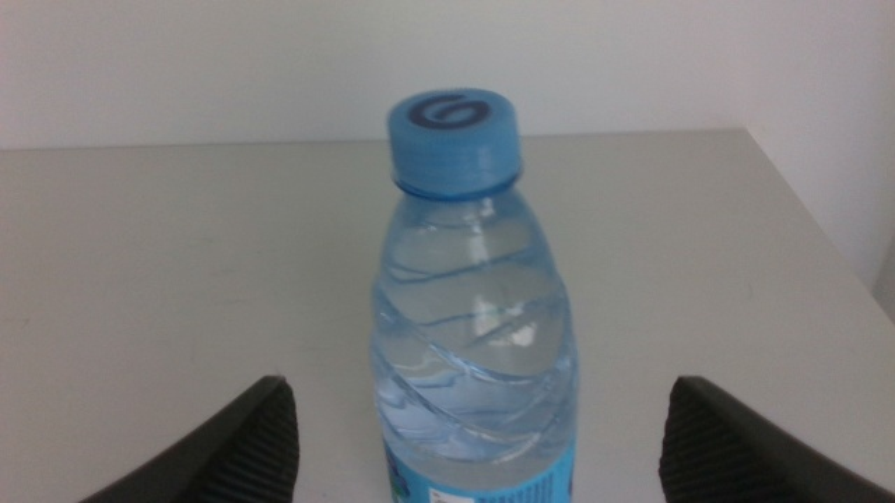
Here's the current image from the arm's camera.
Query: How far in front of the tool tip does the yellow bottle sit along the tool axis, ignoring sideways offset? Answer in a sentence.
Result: This image doesn't seem to have a yellow bottle in it.
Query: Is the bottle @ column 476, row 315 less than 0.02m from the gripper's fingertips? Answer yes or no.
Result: No.
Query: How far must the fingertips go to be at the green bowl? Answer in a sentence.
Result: I can't answer that: there isn't a green bowl in the photo.
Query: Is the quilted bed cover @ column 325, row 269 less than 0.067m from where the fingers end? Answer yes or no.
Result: I can't find the quilted bed cover in this picture.
